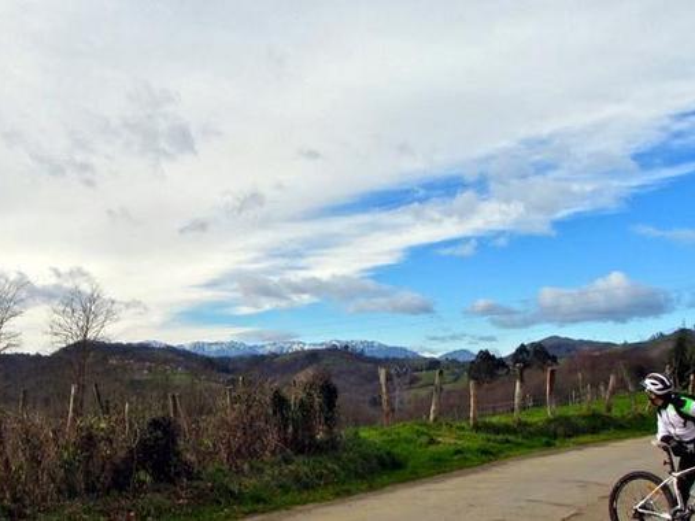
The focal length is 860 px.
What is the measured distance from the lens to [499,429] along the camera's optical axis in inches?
1186

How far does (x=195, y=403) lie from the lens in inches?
745

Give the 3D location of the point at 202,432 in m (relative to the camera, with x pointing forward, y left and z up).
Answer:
(17.36, 2.94, -3.48)

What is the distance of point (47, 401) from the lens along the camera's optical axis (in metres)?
18.9

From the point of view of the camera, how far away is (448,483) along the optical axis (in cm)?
1813

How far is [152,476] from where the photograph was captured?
1529 centimetres

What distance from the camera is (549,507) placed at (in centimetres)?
1401

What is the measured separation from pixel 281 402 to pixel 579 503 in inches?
289

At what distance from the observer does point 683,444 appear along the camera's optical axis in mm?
9933

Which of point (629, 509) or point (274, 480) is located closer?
point (629, 509)

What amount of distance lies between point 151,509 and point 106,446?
136 centimetres

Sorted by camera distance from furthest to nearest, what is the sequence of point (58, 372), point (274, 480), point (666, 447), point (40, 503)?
1. point (58, 372)
2. point (274, 480)
3. point (40, 503)
4. point (666, 447)

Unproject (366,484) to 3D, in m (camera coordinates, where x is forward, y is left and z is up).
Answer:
(18.34, -0.41, -4.79)

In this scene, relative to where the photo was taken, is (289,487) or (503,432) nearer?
(289,487)

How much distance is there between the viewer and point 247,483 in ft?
53.5

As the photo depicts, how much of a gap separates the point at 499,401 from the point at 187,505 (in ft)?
191

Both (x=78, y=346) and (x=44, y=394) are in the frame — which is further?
(x=78, y=346)

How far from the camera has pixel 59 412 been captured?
15.7 meters

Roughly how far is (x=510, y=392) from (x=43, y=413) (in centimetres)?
6103

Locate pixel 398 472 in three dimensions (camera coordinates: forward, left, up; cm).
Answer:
(2044, -121, -505)

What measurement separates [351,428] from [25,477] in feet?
44.7

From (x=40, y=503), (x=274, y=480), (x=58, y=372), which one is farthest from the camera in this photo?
(x=58, y=372)

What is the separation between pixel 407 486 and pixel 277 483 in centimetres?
294
